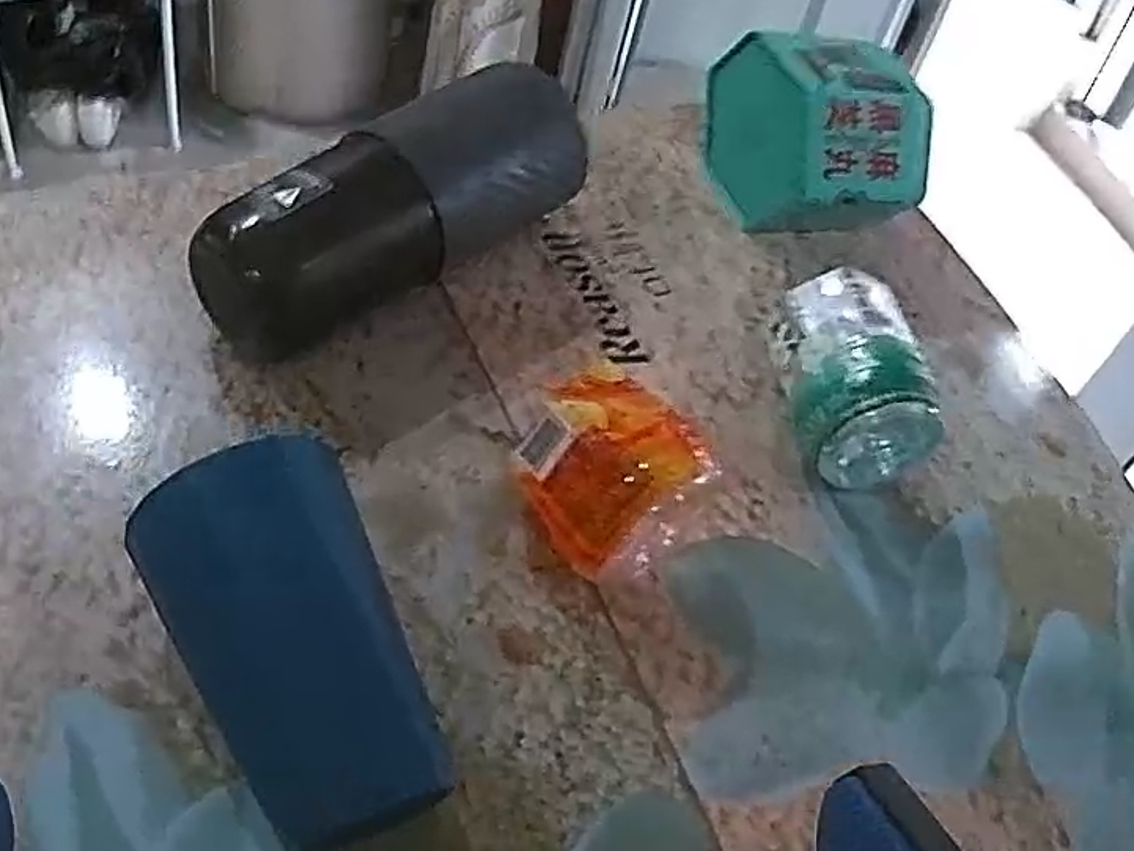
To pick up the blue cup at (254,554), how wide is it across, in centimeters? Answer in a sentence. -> Side to side, the width of the blue cup at (254,554) is about 6.2 centimeters.
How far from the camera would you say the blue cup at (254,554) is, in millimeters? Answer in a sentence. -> In this image, the depth of the blue cup at (254,554) is roughly 272 millimeters.
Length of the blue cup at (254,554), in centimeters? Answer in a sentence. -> At full length, the blue cup at (254,554) measures close to 11.7 centimeters.
